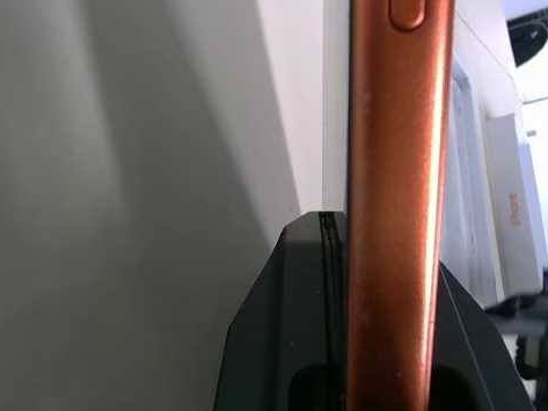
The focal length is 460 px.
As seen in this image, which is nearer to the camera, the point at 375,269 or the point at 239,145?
the point at 375,269

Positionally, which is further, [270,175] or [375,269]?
[270,175]

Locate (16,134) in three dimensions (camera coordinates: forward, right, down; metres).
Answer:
(0.079, -0.043, -0.012)

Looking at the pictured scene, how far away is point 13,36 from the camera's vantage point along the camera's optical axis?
0.266ft

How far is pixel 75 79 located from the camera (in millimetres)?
89

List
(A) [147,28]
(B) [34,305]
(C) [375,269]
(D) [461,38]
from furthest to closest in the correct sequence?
1. (D) [461,38]
2. (A) [147,28]
3. (B) [34,305]
4. (C) [375,269]

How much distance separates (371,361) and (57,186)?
0.061 metres

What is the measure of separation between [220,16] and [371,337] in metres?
0.106

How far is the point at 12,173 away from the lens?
0.077 m

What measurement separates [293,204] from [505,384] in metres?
0.090

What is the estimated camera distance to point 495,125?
45.0cm

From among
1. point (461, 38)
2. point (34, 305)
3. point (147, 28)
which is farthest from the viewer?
point (461, 38)

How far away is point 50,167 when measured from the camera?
0.271 feet

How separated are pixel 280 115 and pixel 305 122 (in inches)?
0.56

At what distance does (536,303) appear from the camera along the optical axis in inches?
9.23

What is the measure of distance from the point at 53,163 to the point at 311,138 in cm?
9.3

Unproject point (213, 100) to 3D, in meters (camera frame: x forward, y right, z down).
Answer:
(0.121, -0.016, -0.028)

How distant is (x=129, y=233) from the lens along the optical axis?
92 mm

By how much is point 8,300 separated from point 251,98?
0.276ft

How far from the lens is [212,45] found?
0.125 meters

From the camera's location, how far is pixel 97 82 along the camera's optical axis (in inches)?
3.66

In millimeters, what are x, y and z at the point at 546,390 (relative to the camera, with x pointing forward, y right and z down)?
(229, 140, 96)
